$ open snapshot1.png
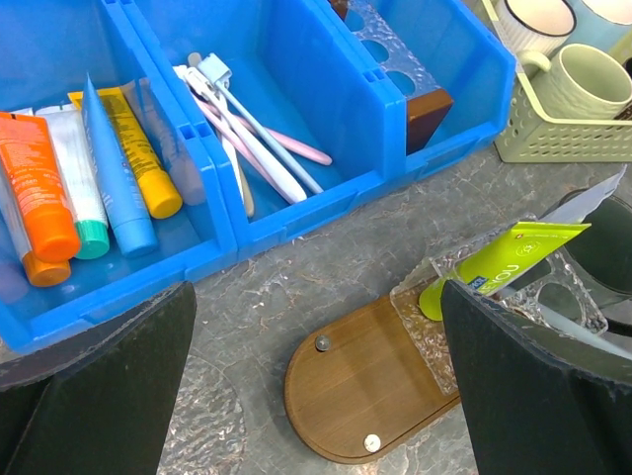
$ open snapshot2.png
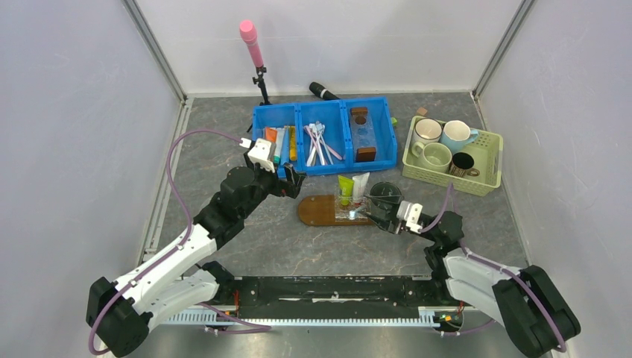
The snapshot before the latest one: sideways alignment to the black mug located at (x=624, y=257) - 250 millimetres right
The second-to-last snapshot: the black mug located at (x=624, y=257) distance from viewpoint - 347 millimetres
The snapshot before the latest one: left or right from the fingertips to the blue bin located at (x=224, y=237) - left
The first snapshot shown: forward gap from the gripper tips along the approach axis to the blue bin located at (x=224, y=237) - 113 millimetres
